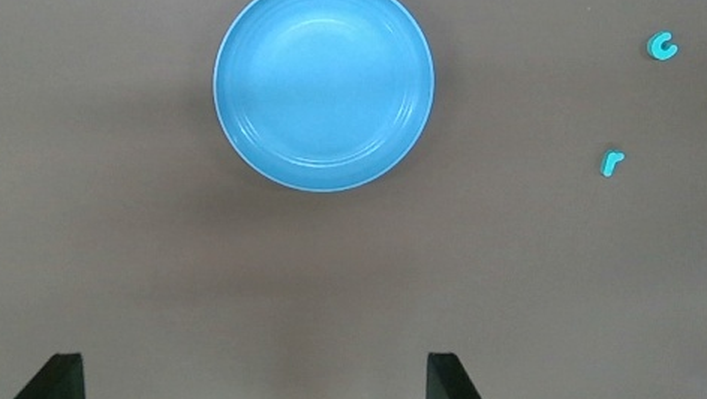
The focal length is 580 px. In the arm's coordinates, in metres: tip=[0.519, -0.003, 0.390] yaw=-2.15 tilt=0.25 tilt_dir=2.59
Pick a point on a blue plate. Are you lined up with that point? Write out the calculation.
Blue plate: pixel (324, 80)
Going straight down, the gripper lands at: (278, 71)
Offset right in the picture ≈ 0.042 m
Offset up in the picture ≈ -0.008 m
Picture right, in the arm's axes = (cos(yaw), sin(yaw)) = (cos(-2.15), sin(-2.15)) = (-0.547, -0.837)
Picture up, in the arm's axes = (-sin(yaw), cos(yaw)) = (0.837, -0.547)
Move = offset right × picture right + offset up × picture up = 0.042 × (-0.547, -0.837) + (-0.008) × (0.837, -0.547) = (-0.030, -0.031) m
Target = tip + move = (0.519, -0.003) + (-0.030, -0.031) = (0.489, -0.034) m
Distance to move = √((-0.030)² + (-0.031)²) = 0.043 m
Lined up (within 0.02 m)? 0.043 ≥ 0.02, so no
